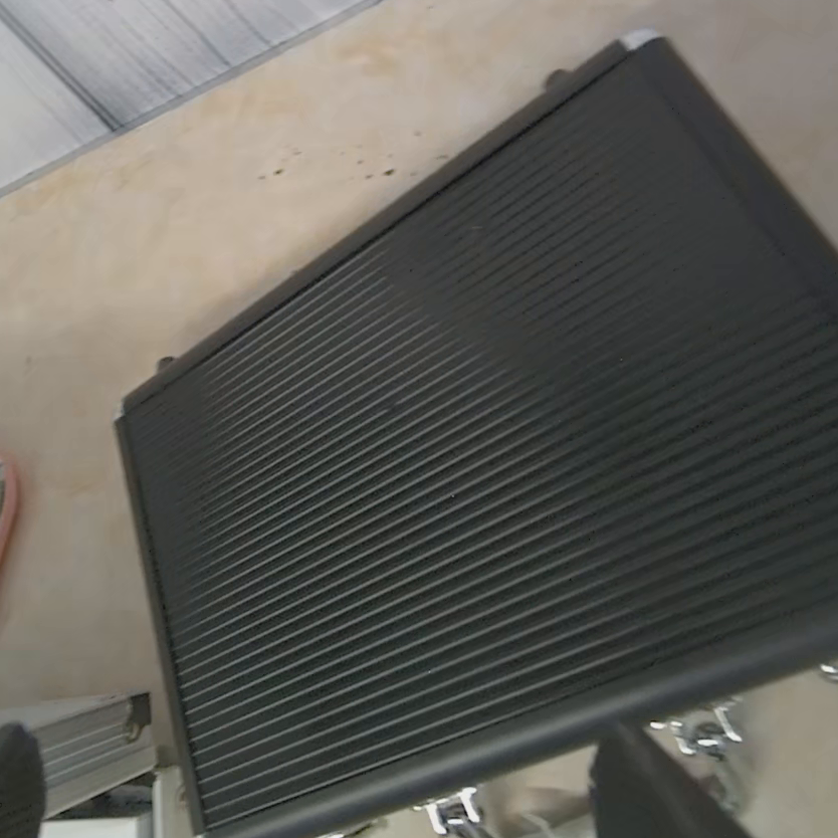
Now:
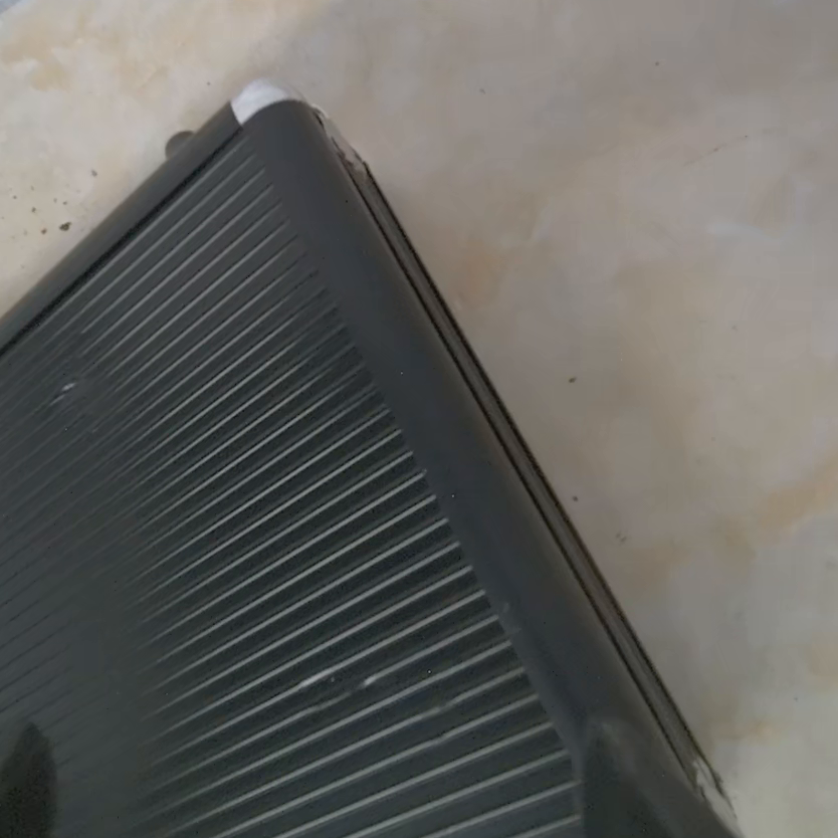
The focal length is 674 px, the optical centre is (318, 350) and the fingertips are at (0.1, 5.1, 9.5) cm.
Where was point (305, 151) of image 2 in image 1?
[684, 68]
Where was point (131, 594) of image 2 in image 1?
[527, 375]
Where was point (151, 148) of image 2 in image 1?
[476, 110]
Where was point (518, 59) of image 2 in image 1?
[805, 42]
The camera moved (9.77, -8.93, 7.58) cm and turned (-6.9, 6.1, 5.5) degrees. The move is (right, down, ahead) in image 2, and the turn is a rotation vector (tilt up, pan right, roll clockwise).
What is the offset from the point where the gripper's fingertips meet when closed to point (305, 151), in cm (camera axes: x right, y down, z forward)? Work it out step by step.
Match in image 1: (684, 68)
Lens distortion: small
Corrected for the turn = (684, 68) rotated by (6.9, -6.1, -5.5) degrees = (583, -47)
Parallax in x = 583 - 305 = 278 px
Pixels from centre = 583 - 318 = 265 px
Depth = (focal length * move right - pixels from centre * move ahead) / parallax = (674 * 9.77 - 265 * 7.58) / 278 = (6584.98 - 2008.7) / 278 = 4576.28 / 278 = 16.5 cm
Right of the camera ~ -0.3 cm
Down from the camera ~ -4.5 cm
From the fingertips = (right, down, depth) - fingertips = (-0.3, -4.5, 16.5) - (0.1, 5.1, 9.5) = (-0.4, -9.6, 7.0) cm
Between the fingers? no
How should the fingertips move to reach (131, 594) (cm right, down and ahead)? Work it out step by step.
Match in image 1: (527, 375)
Lens distortion: small
Corrected for the turn = (527, 375) rotated by (6.9, -6.1, -5.5) degrees = (449, 278)
Parallax in x = 449 - 131 = 318 px
Pixels from centre = 449 - 318 = 131 px
Depth = (focal length * move right - pixels from centre * move ahead) / parallax = (674 * 9.77 - 131 * 7.58) / 318 = (6584.98 - 992.98) / 318 = 5592 / 318 = 17.6 cm
Right of the camera ~ -4.9 cm
Down from the camera ~ 5.9 cm
From the fingertips = (right, down, depth) - fingertips = (-4.9, 5.9, 17.6) - (0.1, 5.1, 9.5) = (-5.0, 0.8, 8.1) cm
Between the fingers? no
